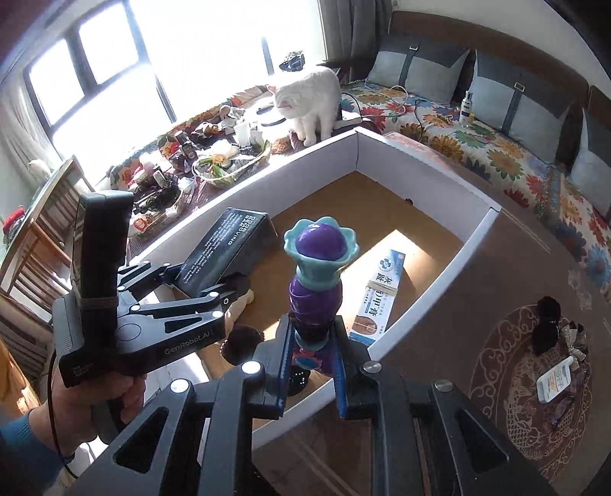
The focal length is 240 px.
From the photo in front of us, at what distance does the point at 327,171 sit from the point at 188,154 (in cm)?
53.7

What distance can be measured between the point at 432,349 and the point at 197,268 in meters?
0.298

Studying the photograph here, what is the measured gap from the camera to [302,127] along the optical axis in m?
0.671

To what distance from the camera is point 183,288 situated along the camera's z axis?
0.201 meters

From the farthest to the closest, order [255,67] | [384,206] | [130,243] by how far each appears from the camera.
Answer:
[255,67] > [130,243] > [384,206]

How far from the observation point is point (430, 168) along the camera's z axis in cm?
31.7

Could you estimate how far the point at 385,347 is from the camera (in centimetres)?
18.6

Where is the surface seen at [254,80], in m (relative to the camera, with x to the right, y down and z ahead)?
(-0.749, -2.457, 2.423)

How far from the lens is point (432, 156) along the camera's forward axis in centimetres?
49.6

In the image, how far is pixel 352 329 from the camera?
0.269 metres

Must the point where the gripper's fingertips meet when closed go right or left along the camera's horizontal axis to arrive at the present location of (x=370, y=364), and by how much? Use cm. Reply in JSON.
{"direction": "right", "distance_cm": 2.2}

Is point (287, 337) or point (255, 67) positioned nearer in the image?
point (287, 337)

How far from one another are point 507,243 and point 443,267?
0.174 metres

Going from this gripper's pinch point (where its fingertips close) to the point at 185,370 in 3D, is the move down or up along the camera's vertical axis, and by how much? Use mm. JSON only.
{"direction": "down", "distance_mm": 93}

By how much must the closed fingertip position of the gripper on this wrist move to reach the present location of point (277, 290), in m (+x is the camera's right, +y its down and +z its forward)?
(-0.048, 0.006, 0.211)

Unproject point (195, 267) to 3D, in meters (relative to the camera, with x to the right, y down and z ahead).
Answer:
(-0.112, 0.006, 0.211)

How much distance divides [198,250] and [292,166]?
0.226 metres

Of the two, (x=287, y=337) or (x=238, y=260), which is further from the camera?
(x=238, y=260)

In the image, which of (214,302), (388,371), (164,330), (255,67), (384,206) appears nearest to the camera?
(388,371)

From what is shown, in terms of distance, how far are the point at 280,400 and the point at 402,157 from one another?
400 mm

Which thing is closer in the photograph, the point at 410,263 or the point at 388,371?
the point at 388,371

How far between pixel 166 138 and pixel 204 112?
225mm

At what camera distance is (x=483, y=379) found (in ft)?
0.736

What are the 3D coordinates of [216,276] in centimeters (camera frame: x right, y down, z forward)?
(-8.4, 1.4, 20.0)

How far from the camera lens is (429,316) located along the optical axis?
0.953 ft

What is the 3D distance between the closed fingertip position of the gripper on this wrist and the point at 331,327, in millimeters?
23

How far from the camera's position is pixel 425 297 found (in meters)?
0.205
